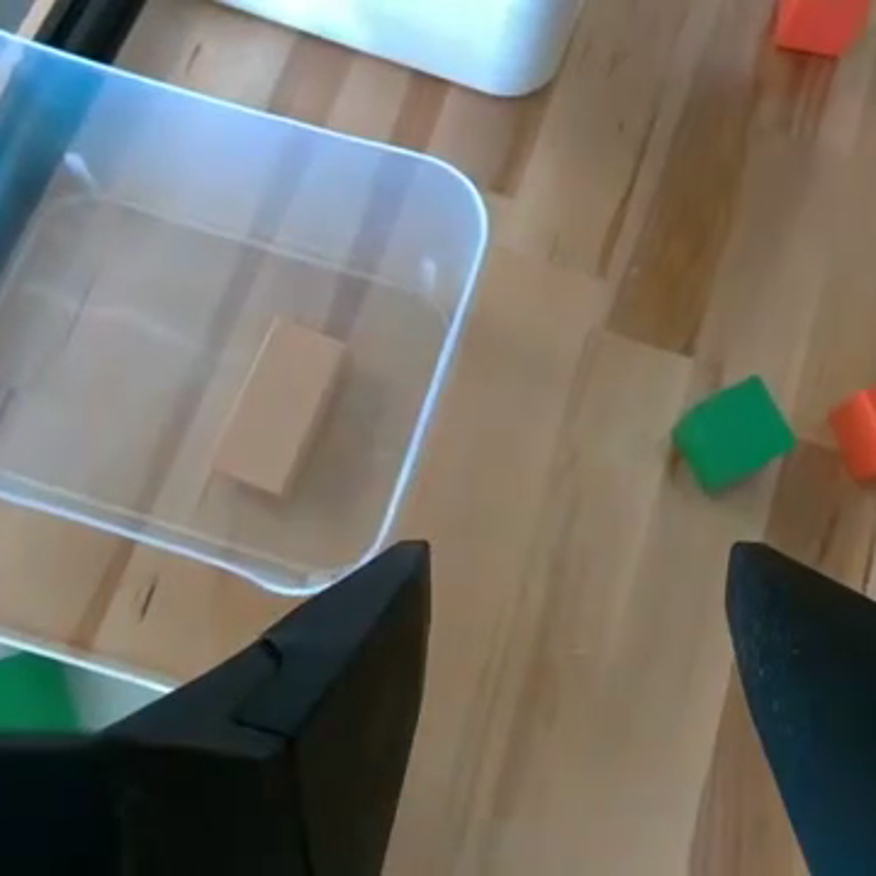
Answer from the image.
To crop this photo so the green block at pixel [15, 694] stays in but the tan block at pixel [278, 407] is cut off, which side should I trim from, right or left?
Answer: right
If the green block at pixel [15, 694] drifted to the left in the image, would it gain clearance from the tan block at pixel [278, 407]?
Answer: yes
